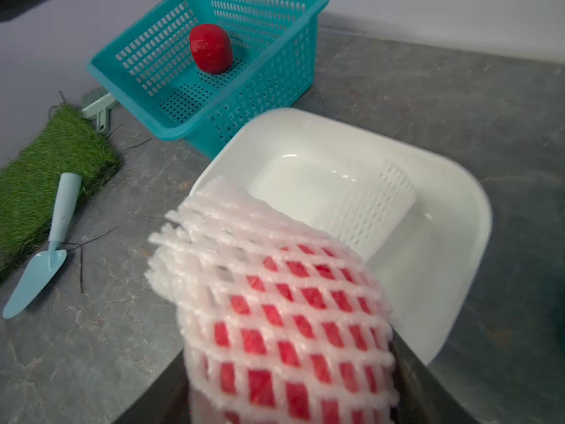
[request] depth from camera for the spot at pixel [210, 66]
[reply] The spot at pixel [210, 66] sits about 0.426 m away.
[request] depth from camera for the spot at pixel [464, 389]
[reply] The spot at pixel [464, 389] sits about 0.169 m away.
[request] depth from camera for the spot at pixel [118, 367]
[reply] The spot at pixel [118, 367] sits about 0.263 m away.
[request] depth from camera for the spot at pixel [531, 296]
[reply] The spot at pixel [531, 296] sits about 0.177 m away.
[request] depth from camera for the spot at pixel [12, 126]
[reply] The spot at pixel [12, 126] sits about 0.540 m away.
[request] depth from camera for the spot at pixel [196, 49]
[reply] The spot at pixel [196, 49] sits about 0.406 m away.
